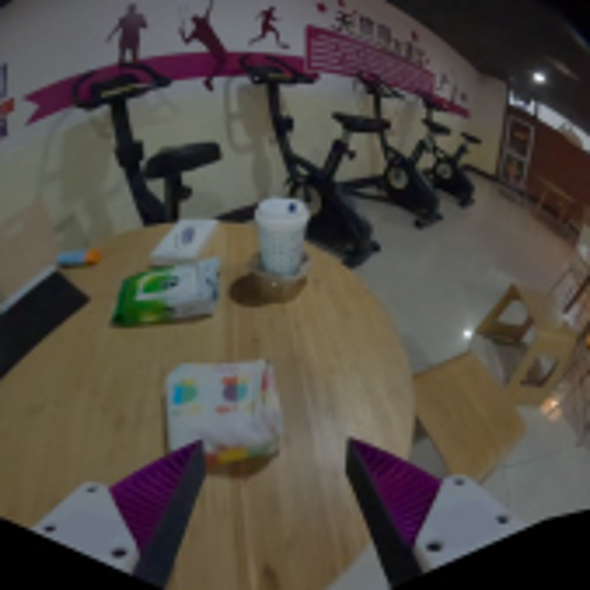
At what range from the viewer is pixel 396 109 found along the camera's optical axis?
3271 mm

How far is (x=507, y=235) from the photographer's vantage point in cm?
312.3

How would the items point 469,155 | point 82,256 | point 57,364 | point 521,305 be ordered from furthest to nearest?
point 469,155, point 521,305, point 82,256, point 57,364

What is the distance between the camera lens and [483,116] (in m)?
4.81

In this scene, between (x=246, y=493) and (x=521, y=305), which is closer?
(x=246, y=493)

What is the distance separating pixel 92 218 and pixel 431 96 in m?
4.73

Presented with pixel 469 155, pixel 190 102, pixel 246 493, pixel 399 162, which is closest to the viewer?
pixel 246 493

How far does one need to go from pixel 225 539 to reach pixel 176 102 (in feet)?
7.72

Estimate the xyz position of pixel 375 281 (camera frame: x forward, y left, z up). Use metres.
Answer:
(2.072, -0.556, 0.106)

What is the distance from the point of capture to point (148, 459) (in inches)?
11.96

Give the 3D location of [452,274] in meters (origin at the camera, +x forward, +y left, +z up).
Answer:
(2.228, -1.263, 0.199)

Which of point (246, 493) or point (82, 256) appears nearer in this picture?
point (246, 493)

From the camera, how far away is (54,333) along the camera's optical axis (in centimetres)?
45.5

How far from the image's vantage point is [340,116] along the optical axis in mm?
1653

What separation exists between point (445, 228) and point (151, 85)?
2.92 meters

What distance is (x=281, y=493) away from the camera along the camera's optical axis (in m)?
0.29

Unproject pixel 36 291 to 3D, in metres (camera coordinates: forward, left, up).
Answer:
(0.534, 0.614, 0.031)

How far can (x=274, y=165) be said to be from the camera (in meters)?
2.61

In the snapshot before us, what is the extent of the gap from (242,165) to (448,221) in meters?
2.27

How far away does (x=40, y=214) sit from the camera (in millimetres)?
1011

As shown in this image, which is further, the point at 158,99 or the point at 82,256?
the point at 158,99

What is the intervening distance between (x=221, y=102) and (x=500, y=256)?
115.62 inches

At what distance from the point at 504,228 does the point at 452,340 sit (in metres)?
2.75
